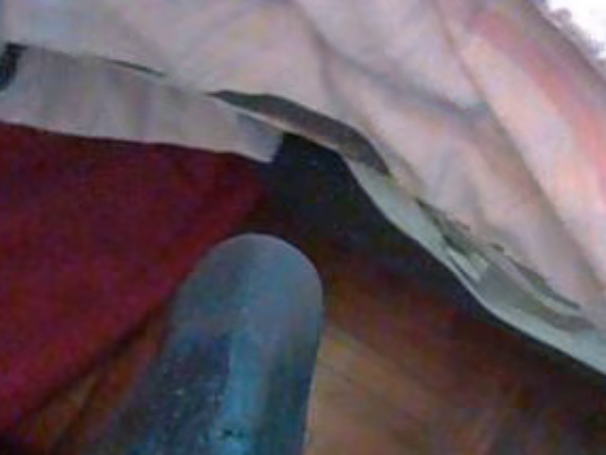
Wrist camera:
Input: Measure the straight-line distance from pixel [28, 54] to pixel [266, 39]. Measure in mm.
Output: I'd say 102 millimetres.
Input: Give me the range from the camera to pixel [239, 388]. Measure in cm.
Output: Pixel [239, 388] sits about 7.0 centimetres away.
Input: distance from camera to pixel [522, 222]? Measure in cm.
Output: Somewhere near 31.1 centimetres.
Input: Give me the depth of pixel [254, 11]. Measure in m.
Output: 0.310 metres, roughly.
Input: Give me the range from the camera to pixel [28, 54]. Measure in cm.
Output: Roughly 35.8 centimetres from the viewpoint.
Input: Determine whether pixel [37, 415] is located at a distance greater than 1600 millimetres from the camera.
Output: No.
